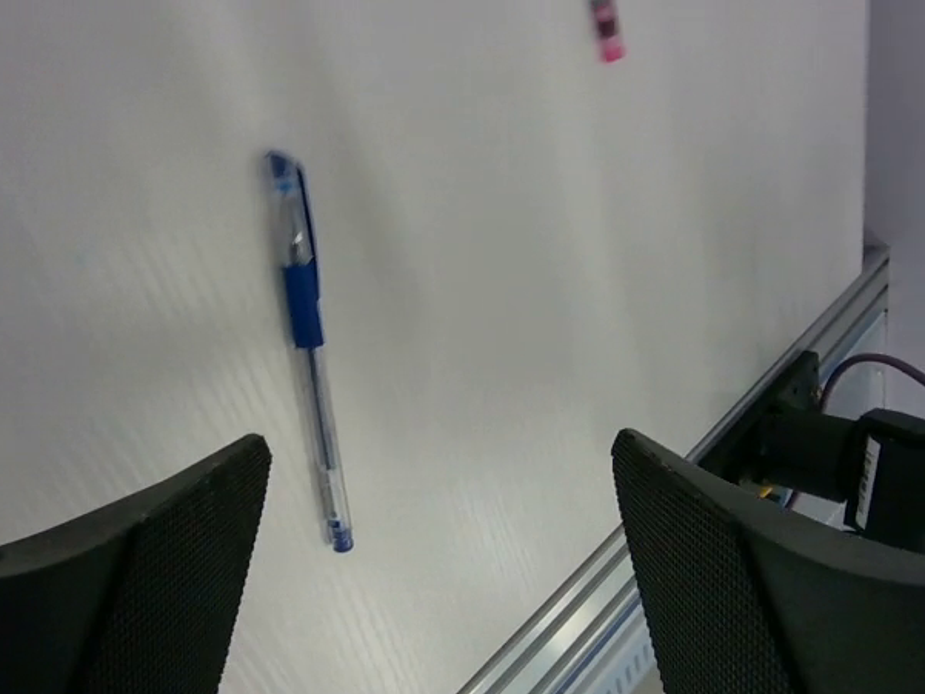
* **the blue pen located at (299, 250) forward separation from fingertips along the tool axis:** 8 centimeters.
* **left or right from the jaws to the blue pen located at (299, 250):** Left.
